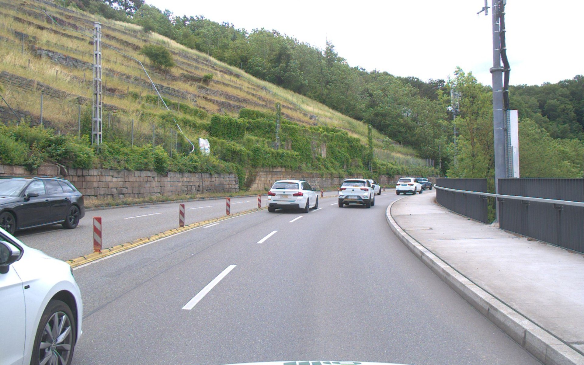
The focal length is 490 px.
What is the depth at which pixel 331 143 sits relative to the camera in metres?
65.8

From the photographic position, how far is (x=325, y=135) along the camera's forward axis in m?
65.2

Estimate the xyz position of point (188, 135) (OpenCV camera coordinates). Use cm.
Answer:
(-869, -336, 3948)

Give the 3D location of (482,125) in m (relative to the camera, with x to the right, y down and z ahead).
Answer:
(10.80, -3.00, 28.60)

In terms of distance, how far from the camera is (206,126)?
4445cm

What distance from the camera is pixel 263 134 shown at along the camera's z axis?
54.9 meters

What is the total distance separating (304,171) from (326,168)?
670cm

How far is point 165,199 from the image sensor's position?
28.5m

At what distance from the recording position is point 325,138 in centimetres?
6517

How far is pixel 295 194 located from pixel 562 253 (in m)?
13.6

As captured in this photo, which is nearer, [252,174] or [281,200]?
[281,200]

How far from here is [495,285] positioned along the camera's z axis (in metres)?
6.62

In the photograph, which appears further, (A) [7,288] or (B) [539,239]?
(B) [539,239]

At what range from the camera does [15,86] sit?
27.7m

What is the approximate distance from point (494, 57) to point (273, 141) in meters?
41.9

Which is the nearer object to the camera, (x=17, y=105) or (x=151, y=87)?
(x=17, y=105)

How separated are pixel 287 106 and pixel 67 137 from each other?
5404cm

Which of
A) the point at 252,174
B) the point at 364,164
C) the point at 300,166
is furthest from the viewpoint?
the point at 364,164

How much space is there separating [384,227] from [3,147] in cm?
1363

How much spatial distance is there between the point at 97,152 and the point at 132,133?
4401 millimetres

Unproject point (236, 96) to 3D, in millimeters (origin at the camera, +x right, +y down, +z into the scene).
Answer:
(-8002, -10495, 65502)

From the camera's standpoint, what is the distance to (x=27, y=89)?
28295mm

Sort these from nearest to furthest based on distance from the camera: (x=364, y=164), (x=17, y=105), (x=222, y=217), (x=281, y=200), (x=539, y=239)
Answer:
(x=539, y=239) → (x=222, y=217) → (x=281, y=200) → (x=17, y=105) → (x=364, y=164)
